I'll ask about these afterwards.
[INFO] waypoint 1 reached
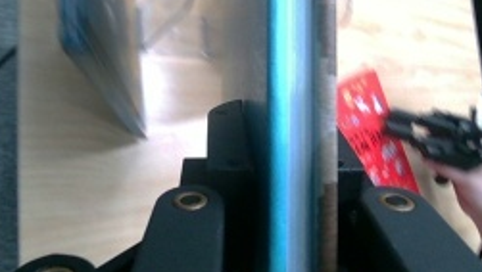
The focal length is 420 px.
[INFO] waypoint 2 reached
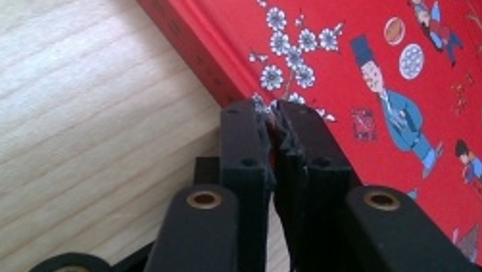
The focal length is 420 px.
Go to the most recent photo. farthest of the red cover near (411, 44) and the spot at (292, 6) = the red cover near (411, 44)
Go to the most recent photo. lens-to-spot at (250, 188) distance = 0.074 meters
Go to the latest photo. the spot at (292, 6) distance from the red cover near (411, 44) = 0.058 meters
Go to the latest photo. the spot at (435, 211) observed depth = 0.128 meters
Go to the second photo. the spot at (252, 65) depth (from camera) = 0.095 meters
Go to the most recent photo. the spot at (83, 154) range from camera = 0.089 meters
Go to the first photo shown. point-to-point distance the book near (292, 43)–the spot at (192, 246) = 0.038 meters
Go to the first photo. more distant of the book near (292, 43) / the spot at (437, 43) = the spot at (437, 43)
